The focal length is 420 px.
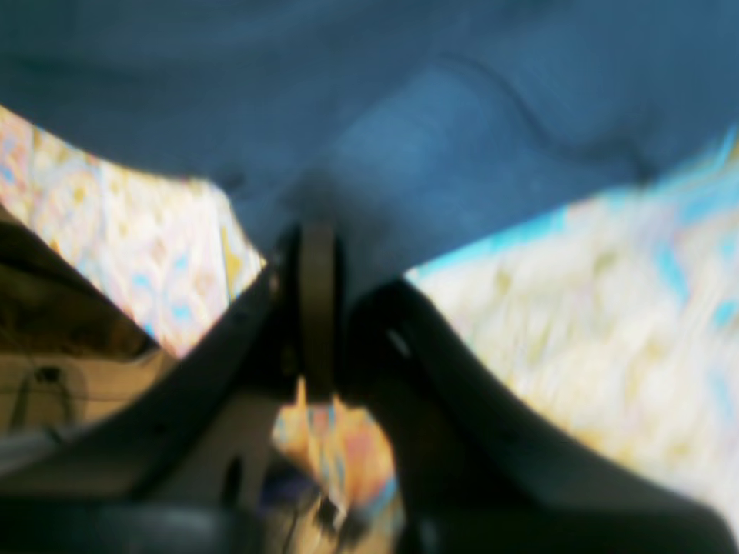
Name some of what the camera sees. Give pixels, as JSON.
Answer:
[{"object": "t-shirt", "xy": [423, 115]}]

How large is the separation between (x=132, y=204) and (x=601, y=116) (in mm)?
260

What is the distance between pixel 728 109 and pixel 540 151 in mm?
58

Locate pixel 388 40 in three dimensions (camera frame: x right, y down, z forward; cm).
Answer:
(0.8, -10.9, 19.5)

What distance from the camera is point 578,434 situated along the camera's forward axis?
0.507 feet

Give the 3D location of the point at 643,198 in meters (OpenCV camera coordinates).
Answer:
(0.096, -0.028, 0.158)

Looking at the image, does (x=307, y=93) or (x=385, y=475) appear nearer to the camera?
(x=385, y=475)

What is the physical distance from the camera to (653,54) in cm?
16.2

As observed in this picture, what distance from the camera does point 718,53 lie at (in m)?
0.155

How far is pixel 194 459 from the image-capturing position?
0.053 m

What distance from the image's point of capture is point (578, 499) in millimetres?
49

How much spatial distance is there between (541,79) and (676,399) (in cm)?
12.6

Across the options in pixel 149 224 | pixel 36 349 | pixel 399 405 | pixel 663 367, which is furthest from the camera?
pixel 36 349

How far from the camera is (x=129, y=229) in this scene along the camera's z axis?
0.259 metres

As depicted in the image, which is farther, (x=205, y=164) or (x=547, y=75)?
(x=205, y=164)

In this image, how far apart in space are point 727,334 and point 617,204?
53 millimetres

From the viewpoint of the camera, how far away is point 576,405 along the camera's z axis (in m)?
0.156

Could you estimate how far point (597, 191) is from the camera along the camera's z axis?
16.4cm
